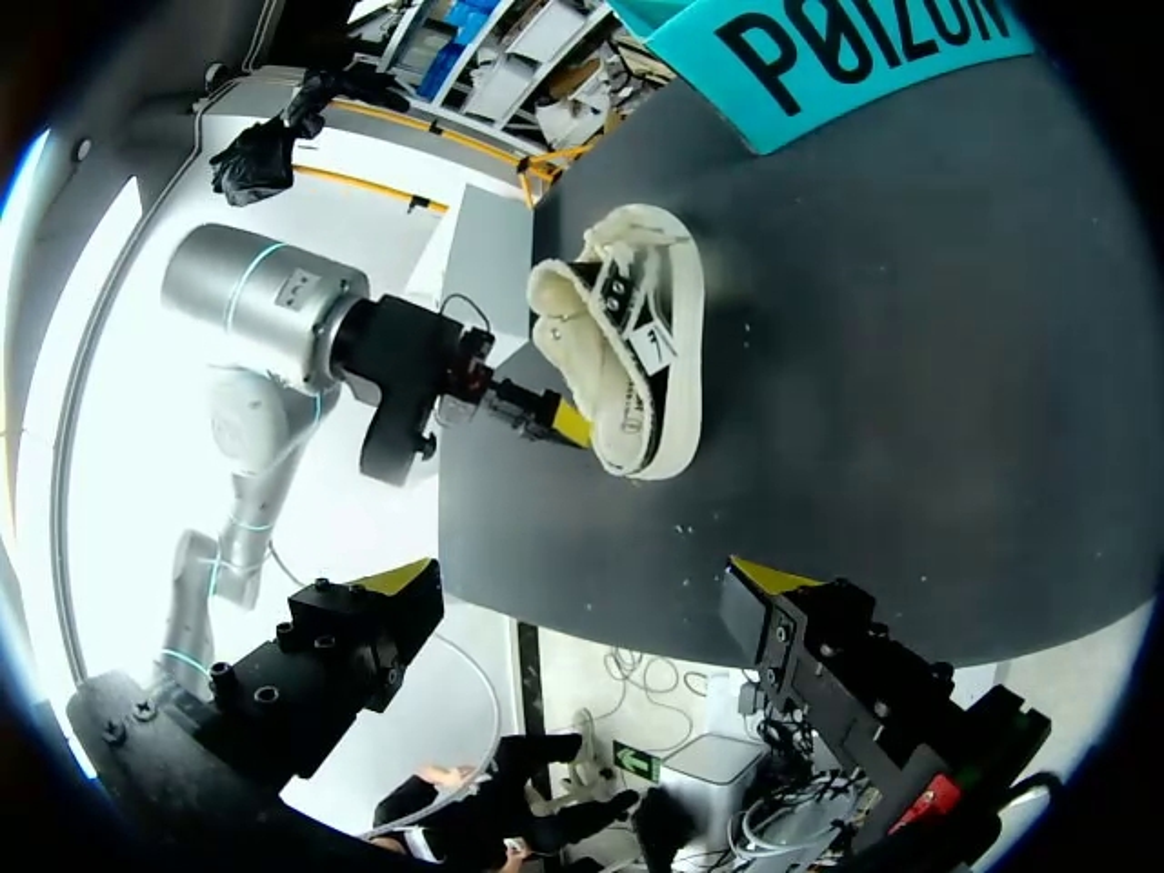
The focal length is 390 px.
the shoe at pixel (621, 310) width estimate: 13.4 centimetres.
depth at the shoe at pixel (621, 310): 26.4 centimetres.
